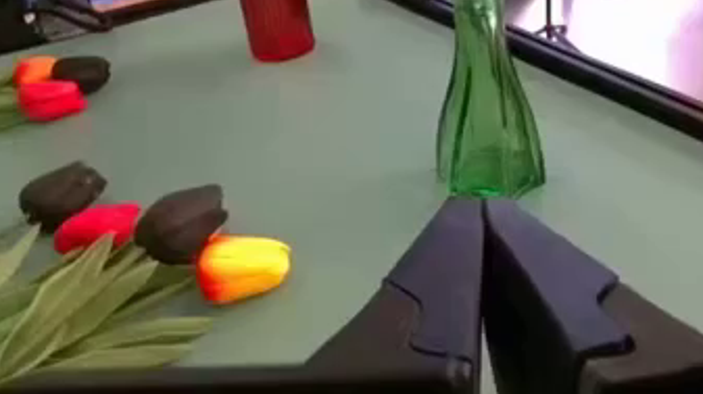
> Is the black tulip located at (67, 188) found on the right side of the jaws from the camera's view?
no
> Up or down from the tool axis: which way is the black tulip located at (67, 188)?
Move the gripper down.
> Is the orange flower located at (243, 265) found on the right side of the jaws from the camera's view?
no
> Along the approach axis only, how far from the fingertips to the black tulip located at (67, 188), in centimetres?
26.0 centimetres or so.
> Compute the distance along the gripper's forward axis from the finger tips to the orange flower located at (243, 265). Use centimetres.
18.2 centimetres ahead.
